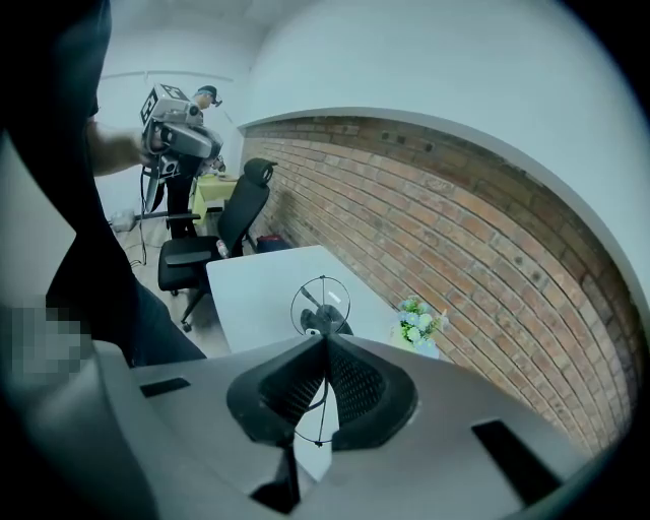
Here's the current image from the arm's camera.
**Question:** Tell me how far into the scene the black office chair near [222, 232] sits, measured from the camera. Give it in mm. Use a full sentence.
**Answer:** The black office chair near [222, 232] is at a depth of 1034 millimeters.

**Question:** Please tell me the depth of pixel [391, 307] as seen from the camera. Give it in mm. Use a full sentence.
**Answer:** In this image, the depth of pixel [391, 307] is roughly 645 millimeters.

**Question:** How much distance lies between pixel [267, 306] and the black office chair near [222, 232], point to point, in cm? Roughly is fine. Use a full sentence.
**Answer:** The Euclidean distance from pixel [267, 306] to the black office chair near [222, 232] measures 89 centimeters.

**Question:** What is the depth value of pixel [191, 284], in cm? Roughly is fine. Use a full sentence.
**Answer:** The camera is separated from pixel [191, 284] by 82 centimeters.

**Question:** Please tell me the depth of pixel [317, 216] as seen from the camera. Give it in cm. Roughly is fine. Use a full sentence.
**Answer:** Relative to the camera, pixel [317, 216] sits at a depth of 91 centimeters.

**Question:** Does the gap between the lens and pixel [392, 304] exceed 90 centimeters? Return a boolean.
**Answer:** False

